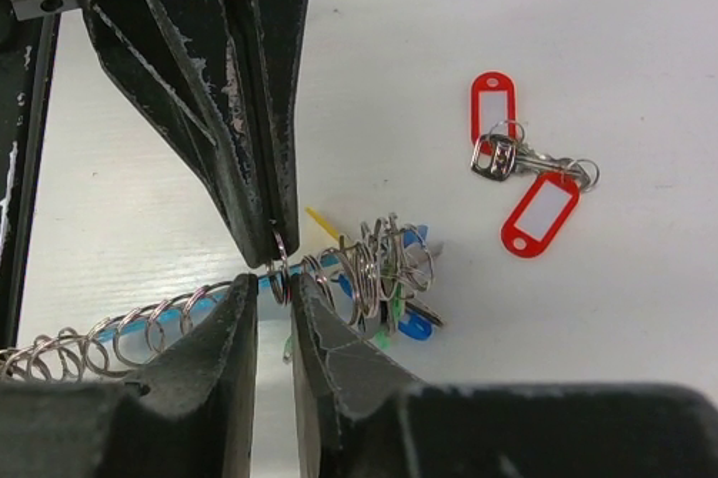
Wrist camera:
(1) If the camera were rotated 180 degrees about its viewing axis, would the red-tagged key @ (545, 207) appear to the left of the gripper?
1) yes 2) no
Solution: 1
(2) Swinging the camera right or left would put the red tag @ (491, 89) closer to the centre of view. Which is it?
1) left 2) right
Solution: 2
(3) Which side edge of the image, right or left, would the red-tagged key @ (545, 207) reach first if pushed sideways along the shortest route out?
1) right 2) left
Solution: 1
